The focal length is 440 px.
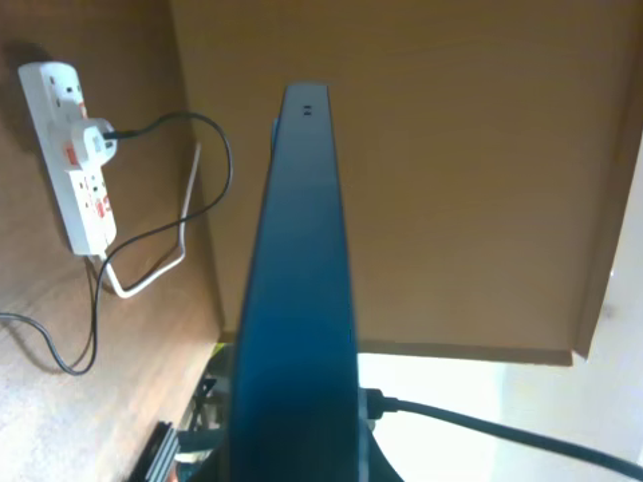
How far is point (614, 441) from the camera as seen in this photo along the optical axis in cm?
283.7

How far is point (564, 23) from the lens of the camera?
2.287 feet

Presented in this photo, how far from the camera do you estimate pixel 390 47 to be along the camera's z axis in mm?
735

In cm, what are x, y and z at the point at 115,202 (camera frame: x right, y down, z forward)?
(-27.7, -5.1, 57.7)

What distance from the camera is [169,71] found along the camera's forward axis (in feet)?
2.445

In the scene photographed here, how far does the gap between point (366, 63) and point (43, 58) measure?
0.491 m

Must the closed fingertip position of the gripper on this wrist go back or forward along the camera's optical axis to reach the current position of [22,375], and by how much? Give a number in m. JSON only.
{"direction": "forward", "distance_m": 0.316}

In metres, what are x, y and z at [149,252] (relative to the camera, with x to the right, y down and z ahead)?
(-0.266, 0.018, 0.664)

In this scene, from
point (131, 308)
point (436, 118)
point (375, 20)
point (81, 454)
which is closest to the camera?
point (81, 454)

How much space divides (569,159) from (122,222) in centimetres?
75.1

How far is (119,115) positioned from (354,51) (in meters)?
0.398

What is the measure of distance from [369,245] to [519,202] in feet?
0.965

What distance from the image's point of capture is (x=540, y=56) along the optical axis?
0.719m

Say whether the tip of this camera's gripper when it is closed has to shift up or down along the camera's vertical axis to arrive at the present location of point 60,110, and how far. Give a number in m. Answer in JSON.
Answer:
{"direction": "up", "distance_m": 0.167}

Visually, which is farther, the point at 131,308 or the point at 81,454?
the point at 131,308

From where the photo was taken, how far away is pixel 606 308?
2510 mm

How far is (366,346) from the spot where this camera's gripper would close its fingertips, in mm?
931

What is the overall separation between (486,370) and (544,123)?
2.348m

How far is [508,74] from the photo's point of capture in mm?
733

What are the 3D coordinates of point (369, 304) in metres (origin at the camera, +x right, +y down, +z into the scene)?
(0.104, 0.140, 0.958)

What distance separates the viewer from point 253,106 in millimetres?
809

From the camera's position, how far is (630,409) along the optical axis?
2.726m

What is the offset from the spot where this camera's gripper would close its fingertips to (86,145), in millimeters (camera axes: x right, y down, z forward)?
(-230, -129, 329)

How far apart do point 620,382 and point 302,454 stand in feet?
10.830

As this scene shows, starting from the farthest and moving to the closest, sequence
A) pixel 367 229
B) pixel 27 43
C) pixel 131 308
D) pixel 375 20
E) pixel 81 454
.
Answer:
pixel 367 229 > pixel 375 20 > pixel 131 308 > pixel 81 454 > pixel 27 43

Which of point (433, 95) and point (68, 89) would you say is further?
point (433, 95)
